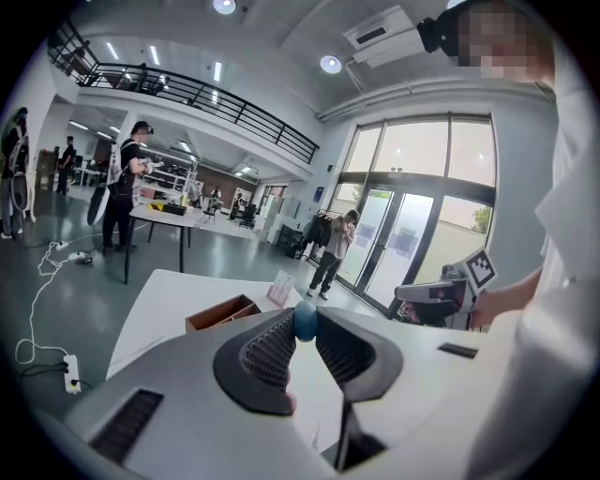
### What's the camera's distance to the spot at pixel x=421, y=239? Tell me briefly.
Close to 2.02 metres.

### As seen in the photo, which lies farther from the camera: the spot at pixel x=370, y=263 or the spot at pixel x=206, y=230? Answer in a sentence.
The more distant is the spot at pixel x=206, y=230.

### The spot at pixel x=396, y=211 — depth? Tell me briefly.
Looks like 2.47 metres.

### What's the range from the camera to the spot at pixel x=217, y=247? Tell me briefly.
2.74 metres, roughly.

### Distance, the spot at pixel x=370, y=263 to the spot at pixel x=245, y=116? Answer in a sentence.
The distance is about 4.80 metres.

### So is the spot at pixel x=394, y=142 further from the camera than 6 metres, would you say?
no

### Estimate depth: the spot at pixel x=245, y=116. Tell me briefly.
Looks like 2.96 metres.

